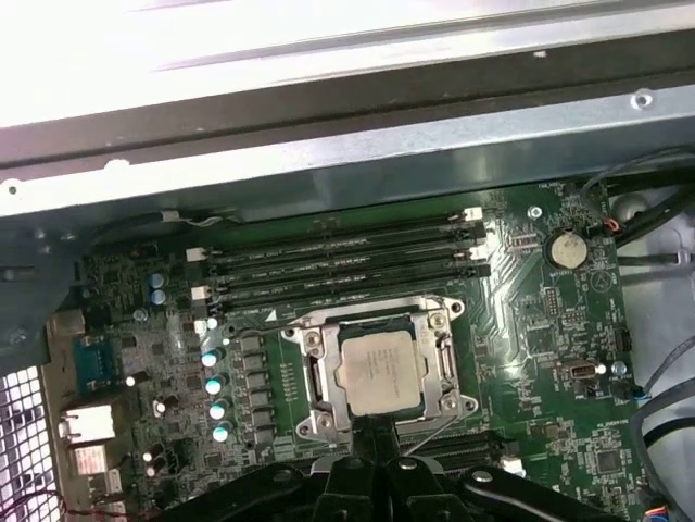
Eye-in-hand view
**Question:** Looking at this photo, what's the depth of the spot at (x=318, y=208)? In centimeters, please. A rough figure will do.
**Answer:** about 23 centimeters

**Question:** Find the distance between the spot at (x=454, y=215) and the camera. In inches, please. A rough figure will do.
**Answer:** about 9 inches

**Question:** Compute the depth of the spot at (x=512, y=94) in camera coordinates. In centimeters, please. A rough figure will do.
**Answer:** about 9 centimeters

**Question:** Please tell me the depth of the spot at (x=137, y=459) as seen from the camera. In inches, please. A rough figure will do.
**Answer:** about 9 inches

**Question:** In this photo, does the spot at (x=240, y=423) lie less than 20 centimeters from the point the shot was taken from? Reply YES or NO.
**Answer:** NO

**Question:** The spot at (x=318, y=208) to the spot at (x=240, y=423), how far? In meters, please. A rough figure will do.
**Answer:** about 0.13 meters

